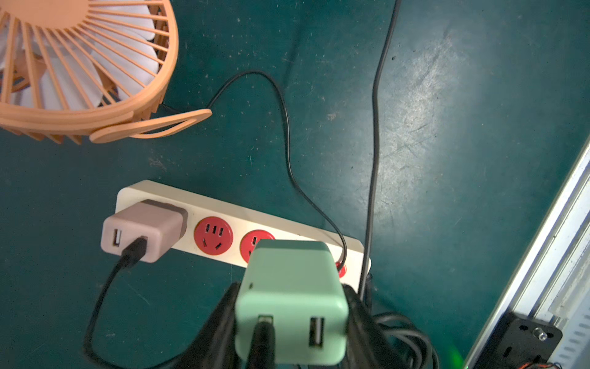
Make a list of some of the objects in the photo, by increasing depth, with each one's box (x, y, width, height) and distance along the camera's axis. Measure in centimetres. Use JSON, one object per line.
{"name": "black cable", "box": [83, 237, 99, 132], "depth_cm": 13.0}
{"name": "white power strip", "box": [116, 180, 248, 111], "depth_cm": 19.1}
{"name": "black cable", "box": [373, 312, 67, 57], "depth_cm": 23.1}

